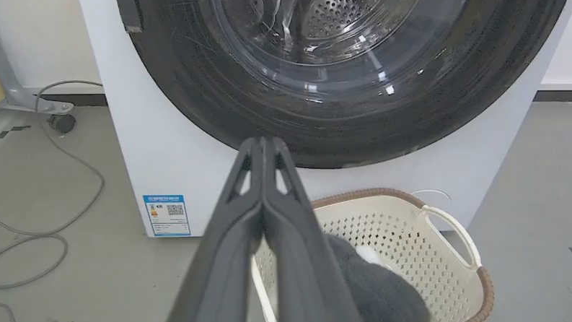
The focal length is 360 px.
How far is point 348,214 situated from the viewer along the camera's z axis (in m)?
0.611

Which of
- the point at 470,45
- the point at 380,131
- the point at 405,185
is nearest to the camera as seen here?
the point at 470,45

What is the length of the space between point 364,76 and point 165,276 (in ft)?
1.600

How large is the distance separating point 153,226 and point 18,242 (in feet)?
0.992

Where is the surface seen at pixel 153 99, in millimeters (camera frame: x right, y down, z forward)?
(-184, -84, 474)

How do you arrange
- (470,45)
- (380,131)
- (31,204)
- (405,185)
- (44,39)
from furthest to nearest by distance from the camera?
(44,39) > (31,204) > (405,185) > (380,131) > (470,45)

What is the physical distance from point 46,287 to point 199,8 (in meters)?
0.567

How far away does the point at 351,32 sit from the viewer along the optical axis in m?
0.473

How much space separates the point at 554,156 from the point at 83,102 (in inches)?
53.42

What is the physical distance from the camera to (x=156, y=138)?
1.699 feet

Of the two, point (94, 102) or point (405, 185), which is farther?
point (94, 102)

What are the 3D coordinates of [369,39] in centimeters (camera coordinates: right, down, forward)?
(11.4, -16.7, 47.7)

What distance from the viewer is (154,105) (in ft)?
1.577

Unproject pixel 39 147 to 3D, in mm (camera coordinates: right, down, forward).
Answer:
(-676, -34, 929)

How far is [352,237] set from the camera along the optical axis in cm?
63.0

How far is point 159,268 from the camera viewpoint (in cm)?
65.9

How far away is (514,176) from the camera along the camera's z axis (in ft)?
2.867

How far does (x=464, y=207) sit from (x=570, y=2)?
0.368m

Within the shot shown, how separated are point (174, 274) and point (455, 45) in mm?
582

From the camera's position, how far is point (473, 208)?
662mm

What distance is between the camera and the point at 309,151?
1.672 feet

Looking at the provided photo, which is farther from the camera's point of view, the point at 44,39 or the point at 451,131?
the point at 44,39

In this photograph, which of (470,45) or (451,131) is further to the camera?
(451,131)
